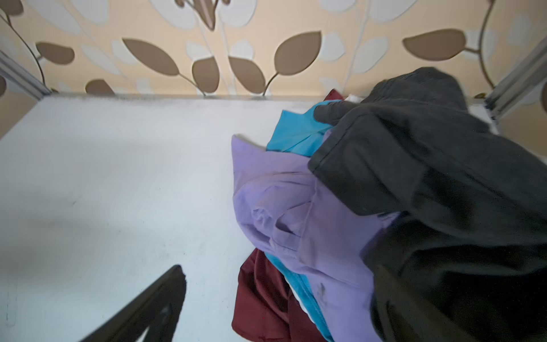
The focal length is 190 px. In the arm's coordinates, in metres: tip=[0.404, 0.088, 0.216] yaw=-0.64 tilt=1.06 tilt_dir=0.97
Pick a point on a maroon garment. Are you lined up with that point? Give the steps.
Maroon garment: at (270, 317)
Spot straight below the gripper: (288, 293)
Offset right in the image ≈ -0.023 m
Offset up in the image ≈ -0.023 m
Image right, in the arm's axes = (cos(yaw), sin(yaw)) = (cos(-0.64), sin(-0.64)) = (0.802, -0.597)
Image up, in the arm's axes = (-sin(yaw), cos(yaw)) = (0.597, 0.802)
Move = offset right · image right + offset up · image up = -0.023 · (0.802, -0.597) + (-0.023) · (0.597, 0.802) = (-0.032, -0.005) m
Goal = tip + move = (0.404, 0.088) + (-0.032, -0.005) = (0.372, 0.083) m
Length of the move = √((-0.032)² + (-0.005)²) = 0.032 m
Lined up (within 0.02 m)? 0.032 ≥ 0.02, so no
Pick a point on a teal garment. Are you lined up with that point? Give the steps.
Teal garment: at (297, 279)
Spot straight below the gripper: (288, 293)
Offset right in the image ≈ 0.011 m
Offset up in the image ≈ 0.012 m
Image right, in the arm's axes = (cos(yaw), sin(yaw)) = (cos(-0.64), sin(-0.64)) = (0.802, -0.597)
Image up, in the arm's axes = (-sin(yaw), cos(yaw)) = (0.597, 0.802)
Move = offset right · image right + offset up · image up = 0.011 · (0.802, -0.597) + 0.012 · (0.597, 0.802) = (0.016, 0.003) m
Goal = tip + move = (0.404, 0.088) + (0.016, 0.003) = (0.420, 0.091) m
Length of the move = √(0.016² + 0.003²) = 0.016 m
Lined up (within 0.02 m)? 0.016 < 0.02, so yes
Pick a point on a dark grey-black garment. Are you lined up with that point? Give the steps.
Dark grey-black garment: at (411, 156)
Spot straight below the gripper: (288, 293)
Offset right in the image ≈ 0.109 m
Offset up in the image ≈ 0.085 m
Image right, in the arm's axes = (cos(yaw), sin(yaw)) = (cos(-0.64), sin(-0.64)) = (0.802, -0.597)
Image up, in the arm's axes = (-sin(yaw), cos(yaw)) = (0.597, 0.802)
Move = offset right · image right + offset up · image up = 0.109 · (0.802, -0.597) + 0.085 · (0.597, 0.802) = (0.138, 0.003) m
Goal = tip + move = (0.404, 0.088) + (0.138, 0.003) = (0.542, 0.091) m
Length of the move = √(0.138² + 0.003²) = 0.138 m
Lined up (within 0.02 m)? 0.138 ≥ 0.02, so no
